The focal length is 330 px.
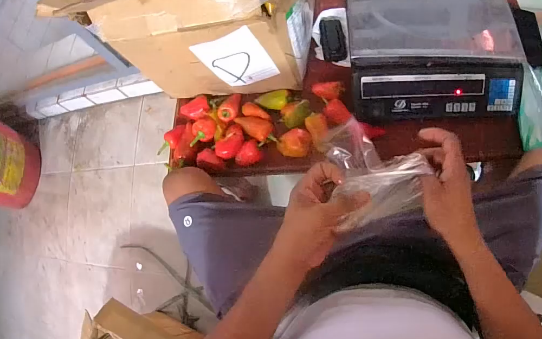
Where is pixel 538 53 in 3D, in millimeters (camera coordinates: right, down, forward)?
(612, -268, 553)

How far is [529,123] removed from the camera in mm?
469

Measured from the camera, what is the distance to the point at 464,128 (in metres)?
0.58

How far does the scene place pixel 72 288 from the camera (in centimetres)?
126.8

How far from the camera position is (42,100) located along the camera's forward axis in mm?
1474

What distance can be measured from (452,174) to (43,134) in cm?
198.2

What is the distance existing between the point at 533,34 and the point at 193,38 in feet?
2.46

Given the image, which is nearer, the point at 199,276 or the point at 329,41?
the point at 199,276

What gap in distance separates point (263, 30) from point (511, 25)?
484 millimetres

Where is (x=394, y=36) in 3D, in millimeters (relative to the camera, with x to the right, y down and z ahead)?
(217, -240, 536)

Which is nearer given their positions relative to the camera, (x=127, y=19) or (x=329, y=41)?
(x=127, y=19)

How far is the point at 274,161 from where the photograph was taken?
0.64 metres

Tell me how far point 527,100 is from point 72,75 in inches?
65.83

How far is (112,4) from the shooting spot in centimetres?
43.9

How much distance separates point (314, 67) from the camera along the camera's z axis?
684mm

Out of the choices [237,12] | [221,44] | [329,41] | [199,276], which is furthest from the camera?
[329,41]

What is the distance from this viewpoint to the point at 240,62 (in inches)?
21.93

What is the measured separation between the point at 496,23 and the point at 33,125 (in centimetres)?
225.6

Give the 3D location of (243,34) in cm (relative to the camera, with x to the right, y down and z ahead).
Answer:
(-4.7, -20.5, 48.1)

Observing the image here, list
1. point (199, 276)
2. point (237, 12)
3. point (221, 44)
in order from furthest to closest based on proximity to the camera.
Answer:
1. point (199, 276)
2. point (221, 44)
3. point (237, 12)

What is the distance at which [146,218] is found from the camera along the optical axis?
1230 mm

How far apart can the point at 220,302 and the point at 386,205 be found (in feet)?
1.02
